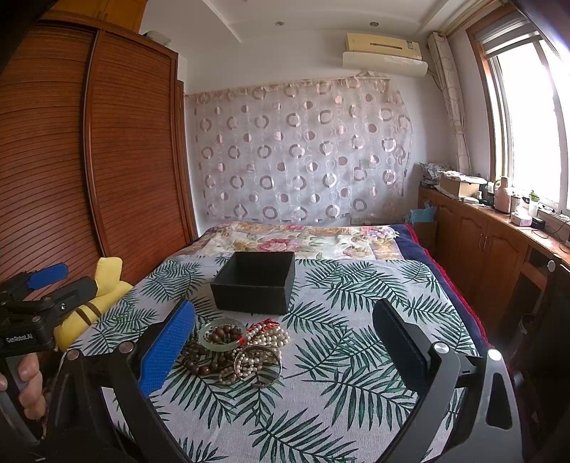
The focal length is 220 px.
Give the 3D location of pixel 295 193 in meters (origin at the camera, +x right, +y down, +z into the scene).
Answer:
(0.116, -0.475, 2.192)

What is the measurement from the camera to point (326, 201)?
2175mm

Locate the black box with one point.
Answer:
[255,281]

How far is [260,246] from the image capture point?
1.334m

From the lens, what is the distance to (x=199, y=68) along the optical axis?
179.7cm

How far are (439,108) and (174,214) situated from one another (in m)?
2.681

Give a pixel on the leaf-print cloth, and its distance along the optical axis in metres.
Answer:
(356, 374), 0.224 metres

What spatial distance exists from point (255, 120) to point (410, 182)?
67.06 inches

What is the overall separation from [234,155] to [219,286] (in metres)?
2.077

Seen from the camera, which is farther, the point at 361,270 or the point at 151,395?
the point at 361,270

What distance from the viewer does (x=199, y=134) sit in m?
2.089

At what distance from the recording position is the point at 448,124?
159.7 centimetres

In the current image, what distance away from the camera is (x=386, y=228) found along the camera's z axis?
56.43 inches

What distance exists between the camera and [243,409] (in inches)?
7.51

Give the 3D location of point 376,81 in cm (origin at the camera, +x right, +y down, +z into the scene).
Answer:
(91.8, -158.3, 161.5)

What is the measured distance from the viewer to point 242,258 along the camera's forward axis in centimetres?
45.1

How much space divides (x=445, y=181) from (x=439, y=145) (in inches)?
24.74

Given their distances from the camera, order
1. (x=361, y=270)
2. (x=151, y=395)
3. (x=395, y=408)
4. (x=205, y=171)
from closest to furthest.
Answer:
(x=395, y=408), (x=151, y=395), (x=361, y=270), (x=205, y=171)

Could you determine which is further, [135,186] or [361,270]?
[135,186]
